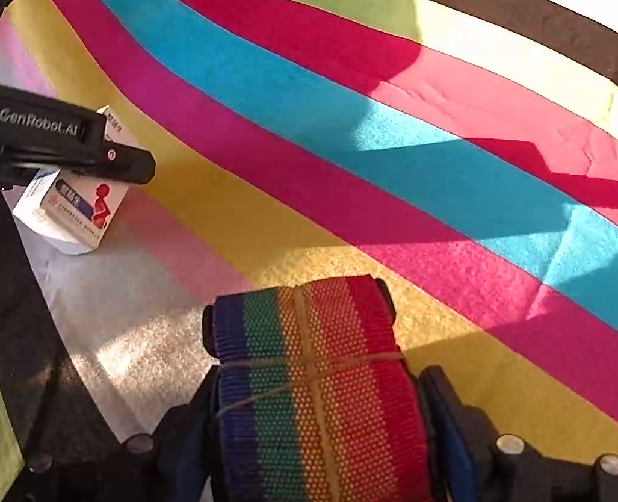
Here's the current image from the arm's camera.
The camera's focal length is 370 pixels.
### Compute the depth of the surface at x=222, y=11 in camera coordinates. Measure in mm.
About 288 mm.

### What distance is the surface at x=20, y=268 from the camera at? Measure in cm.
About 17.3 cm.

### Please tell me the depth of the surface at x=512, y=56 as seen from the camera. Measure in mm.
About 205 mm.

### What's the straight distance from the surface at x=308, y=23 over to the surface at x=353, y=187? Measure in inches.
About 7.4 in.

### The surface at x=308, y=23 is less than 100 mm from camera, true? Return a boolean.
False

